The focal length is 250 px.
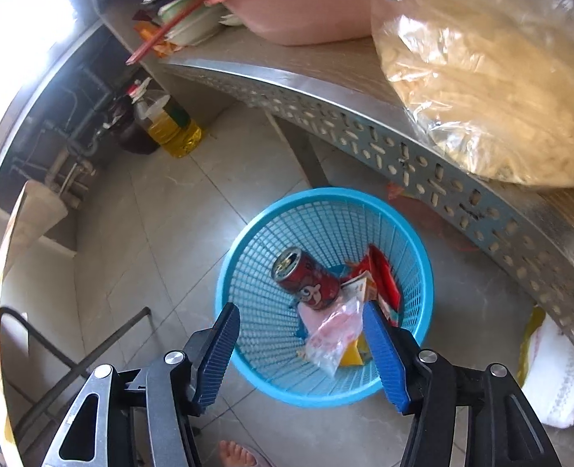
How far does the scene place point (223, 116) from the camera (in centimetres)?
90.7

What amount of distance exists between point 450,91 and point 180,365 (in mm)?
172

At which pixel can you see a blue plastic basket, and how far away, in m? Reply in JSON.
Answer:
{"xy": [234, 258], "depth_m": 0.337}

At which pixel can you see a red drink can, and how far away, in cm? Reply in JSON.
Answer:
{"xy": [307, 282], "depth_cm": 35.0}

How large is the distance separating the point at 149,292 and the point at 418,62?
791 mm

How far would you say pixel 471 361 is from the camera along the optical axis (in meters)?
0.300

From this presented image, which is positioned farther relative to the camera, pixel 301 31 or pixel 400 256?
pixel 400 256

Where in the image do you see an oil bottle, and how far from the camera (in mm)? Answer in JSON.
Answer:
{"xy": [171, 126], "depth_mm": 809}

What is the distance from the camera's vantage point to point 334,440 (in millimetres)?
337

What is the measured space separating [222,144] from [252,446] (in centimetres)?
87.2

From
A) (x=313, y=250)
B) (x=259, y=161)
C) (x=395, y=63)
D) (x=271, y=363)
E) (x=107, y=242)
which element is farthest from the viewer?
(x=107, y=242)

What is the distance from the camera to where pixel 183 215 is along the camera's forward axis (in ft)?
2.432

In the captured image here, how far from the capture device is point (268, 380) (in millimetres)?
244

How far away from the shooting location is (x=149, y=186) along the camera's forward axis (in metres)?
0.921

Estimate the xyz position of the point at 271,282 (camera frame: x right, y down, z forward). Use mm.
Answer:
(-24, 75, 384)

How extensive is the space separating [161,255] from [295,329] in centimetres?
51.8

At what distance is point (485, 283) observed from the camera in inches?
13.41

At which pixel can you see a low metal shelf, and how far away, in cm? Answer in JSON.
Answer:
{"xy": [378, 138], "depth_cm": 15.4}

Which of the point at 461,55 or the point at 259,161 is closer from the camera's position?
the point at 461,55

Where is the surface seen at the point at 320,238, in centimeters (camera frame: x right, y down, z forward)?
(5.2, 0.8, 38.7)

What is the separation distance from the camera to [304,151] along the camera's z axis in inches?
18.34
